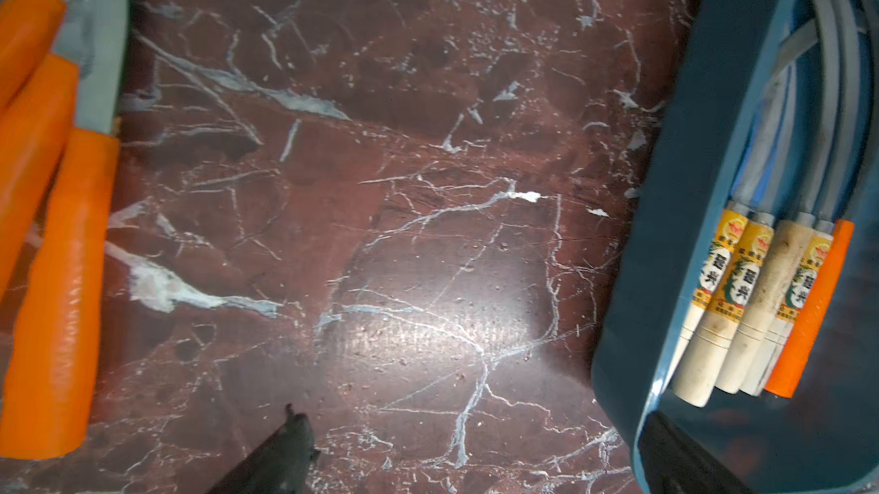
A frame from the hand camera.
With pixel x increasing to the right, is the orange handle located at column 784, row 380's x-coordinate minus the image centre's x positive or negative?
positive

If a left-to-right scan line sweeps across the photo, does it pass the gripper before or after the orange handle?
before

If one arm comes in from the left edge of the photo and another from the right, which arm is nearer to the dark teal storage box located at column 804, row 448, left or right?
right

